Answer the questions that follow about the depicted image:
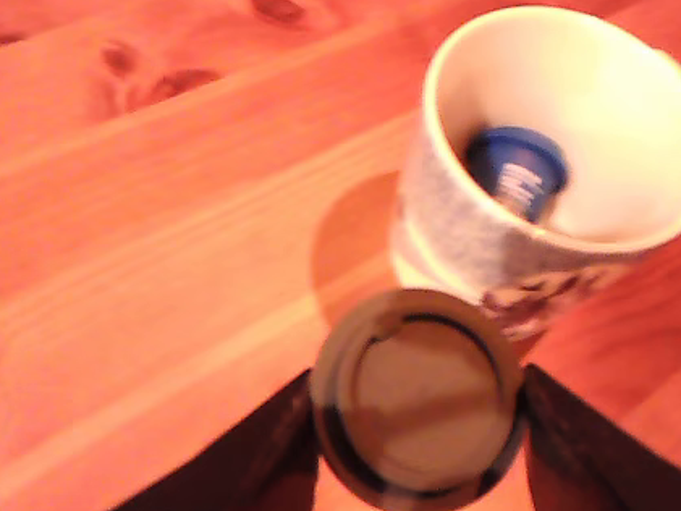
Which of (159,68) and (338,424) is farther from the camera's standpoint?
(159,68)

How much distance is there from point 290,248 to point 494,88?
8.9cm

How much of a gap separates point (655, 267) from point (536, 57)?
10.4 cm

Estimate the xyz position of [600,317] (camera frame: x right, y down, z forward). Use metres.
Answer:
(0.095, 0.023, 0.263)

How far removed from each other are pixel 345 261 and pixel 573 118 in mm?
92

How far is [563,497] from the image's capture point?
0.319ft

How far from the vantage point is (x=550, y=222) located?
26.3cm

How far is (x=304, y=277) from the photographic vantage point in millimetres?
253

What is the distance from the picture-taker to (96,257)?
245 mm

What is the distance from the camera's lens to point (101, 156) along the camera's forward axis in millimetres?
261

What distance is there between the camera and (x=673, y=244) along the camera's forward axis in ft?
0.93

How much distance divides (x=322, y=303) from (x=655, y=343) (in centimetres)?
12.2

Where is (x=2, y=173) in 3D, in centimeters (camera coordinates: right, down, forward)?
(-11.3, -2.8, 25.3)

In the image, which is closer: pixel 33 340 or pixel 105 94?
pixel 33 340

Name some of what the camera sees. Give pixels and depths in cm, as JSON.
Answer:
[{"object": "capsule", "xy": [416, 396], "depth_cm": 11.7}]

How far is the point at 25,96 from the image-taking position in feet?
0.88

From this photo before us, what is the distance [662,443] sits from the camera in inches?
9.63

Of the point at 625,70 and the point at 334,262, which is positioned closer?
the point at 625,70
